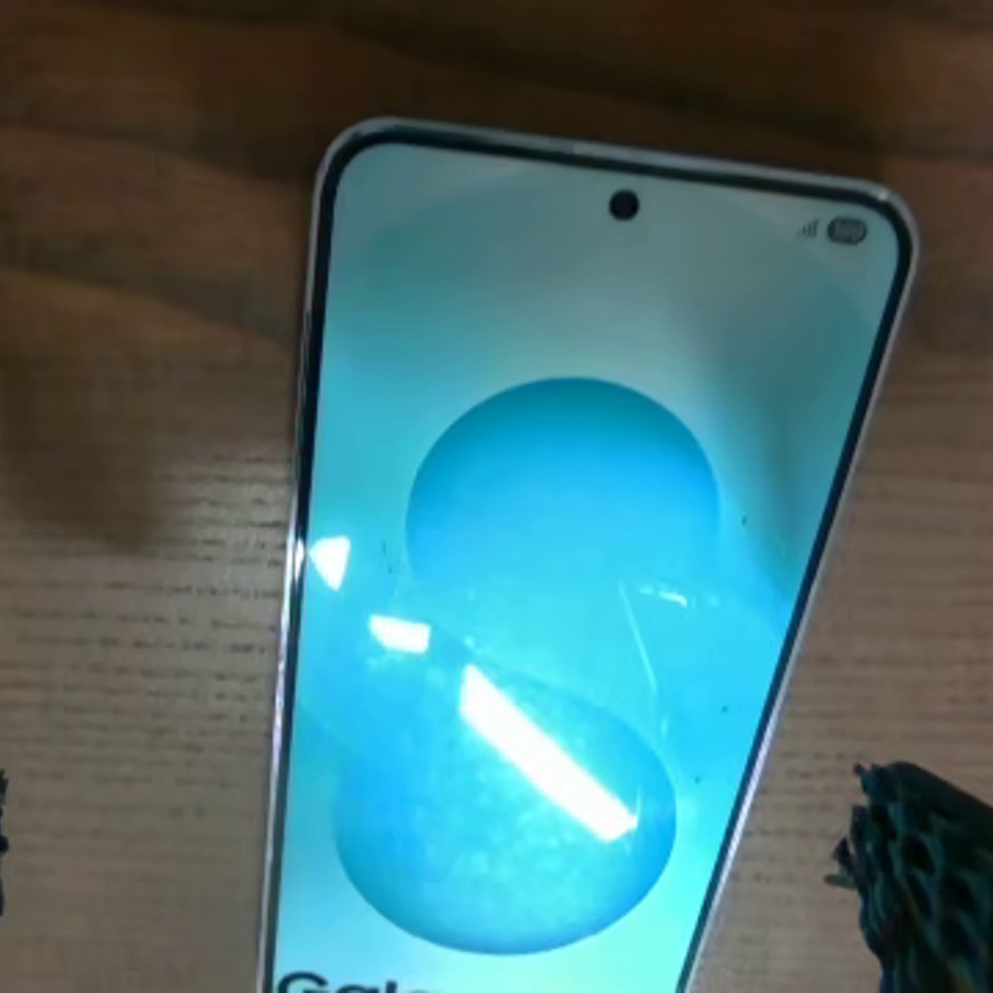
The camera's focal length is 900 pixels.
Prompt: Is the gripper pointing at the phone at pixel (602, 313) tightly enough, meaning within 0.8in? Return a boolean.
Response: False

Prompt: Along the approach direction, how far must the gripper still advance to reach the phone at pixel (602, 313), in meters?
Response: 0.035m.

